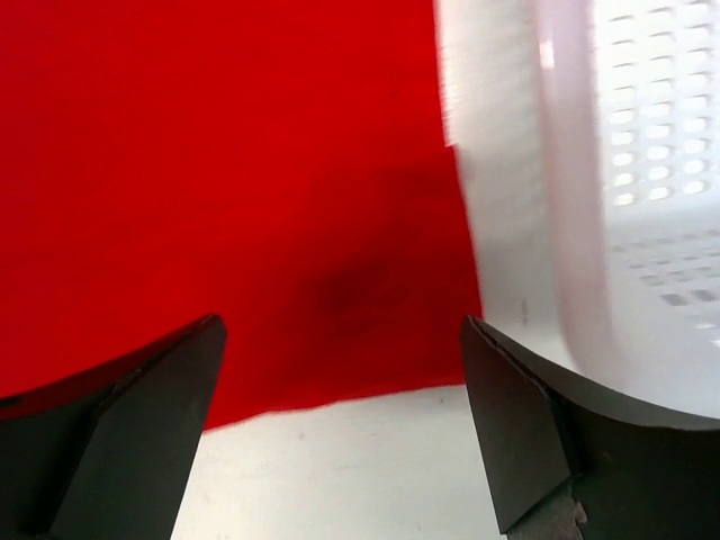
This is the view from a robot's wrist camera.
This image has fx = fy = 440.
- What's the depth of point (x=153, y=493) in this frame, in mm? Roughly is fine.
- 99 mm
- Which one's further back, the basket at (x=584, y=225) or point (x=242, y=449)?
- point (x=242, y=449)
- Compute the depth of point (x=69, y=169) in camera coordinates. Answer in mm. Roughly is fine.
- 212 mm
